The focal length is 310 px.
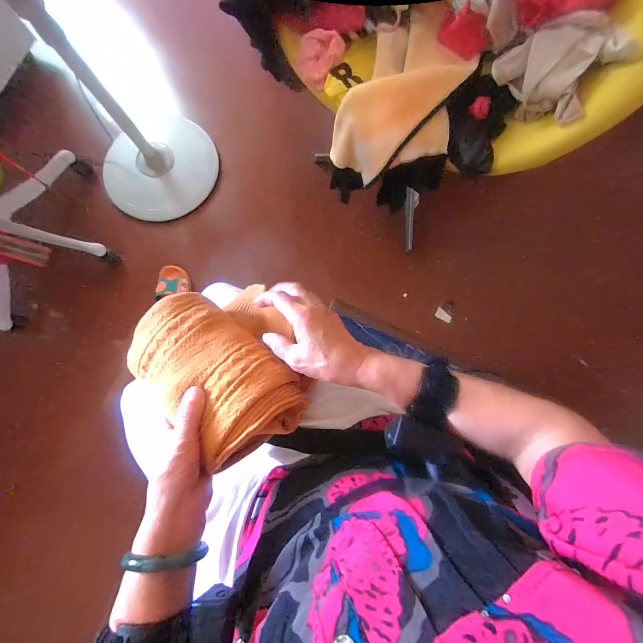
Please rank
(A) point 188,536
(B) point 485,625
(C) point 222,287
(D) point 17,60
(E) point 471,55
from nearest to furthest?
1. (B) point 485,625
2. (A) point 188,536
3. (C) point 222,287
4. (E) point 471,55
5. (D) point 17,60

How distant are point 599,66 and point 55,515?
190.9 cm

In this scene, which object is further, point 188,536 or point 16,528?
point 16,528

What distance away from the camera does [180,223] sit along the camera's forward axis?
107.5 centimetres

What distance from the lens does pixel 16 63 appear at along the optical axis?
115.7cm

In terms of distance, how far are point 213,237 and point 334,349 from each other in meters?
0.921

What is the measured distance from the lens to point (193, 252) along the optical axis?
108.7 centimetres

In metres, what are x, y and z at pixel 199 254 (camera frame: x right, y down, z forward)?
(-0.417, -0.228, 1.085)

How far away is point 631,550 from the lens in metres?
0.151

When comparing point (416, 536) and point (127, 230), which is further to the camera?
point (127, 230)

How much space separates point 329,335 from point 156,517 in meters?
0.223

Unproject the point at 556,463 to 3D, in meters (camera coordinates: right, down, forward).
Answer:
(0.174, 0.105, 0.226)

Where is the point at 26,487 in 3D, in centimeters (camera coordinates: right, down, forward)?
(-105.6, 59.4, 112.3)

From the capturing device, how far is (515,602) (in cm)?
14.3

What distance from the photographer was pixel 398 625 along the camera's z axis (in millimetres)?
160

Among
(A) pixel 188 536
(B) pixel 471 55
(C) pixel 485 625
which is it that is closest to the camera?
(C) pixel 485 625

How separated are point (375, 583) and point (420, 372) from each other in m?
0.174

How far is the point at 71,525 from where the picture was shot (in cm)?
116.5

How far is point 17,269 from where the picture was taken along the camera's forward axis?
979 mm

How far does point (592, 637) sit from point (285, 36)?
0.821 metres

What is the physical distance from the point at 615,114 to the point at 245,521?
749mm

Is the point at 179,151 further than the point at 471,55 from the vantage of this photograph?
Yes

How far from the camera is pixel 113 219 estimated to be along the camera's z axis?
42.38 inches
